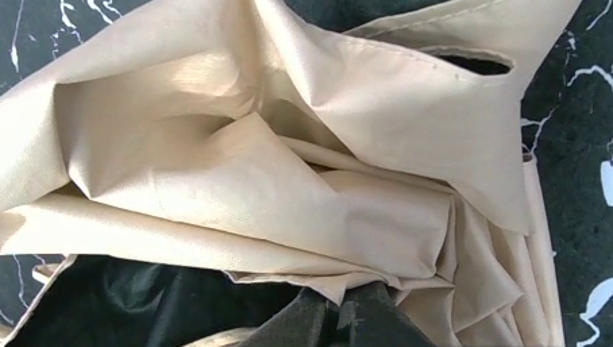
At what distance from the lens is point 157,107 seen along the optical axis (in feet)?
0.36

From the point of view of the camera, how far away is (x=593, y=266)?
0.12 metres

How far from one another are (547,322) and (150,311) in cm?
9.0

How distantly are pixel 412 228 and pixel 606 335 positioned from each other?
2.28 inches

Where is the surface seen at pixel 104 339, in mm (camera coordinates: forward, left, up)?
(133, 44, -37)

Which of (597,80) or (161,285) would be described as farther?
(161,285)

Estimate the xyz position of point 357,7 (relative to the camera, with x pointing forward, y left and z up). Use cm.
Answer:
(12.2, -1.1, 3.4)

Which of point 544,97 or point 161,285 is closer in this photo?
point 544,97

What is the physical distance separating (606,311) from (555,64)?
59 millimetres

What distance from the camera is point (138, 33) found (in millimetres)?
100

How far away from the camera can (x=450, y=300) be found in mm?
123

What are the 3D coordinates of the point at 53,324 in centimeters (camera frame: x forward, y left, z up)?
(12.9, 5.3, -3.2)

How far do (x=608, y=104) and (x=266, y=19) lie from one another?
0.216ft

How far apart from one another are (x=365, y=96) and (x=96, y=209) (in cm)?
5.3

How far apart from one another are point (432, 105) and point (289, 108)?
31mm

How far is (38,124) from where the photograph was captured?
98 millimetres

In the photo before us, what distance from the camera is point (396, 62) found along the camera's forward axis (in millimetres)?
94

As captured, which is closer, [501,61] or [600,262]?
[501,61]

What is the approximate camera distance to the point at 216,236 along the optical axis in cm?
11.2

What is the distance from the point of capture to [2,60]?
18.0cm

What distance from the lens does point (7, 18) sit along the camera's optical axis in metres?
0.17
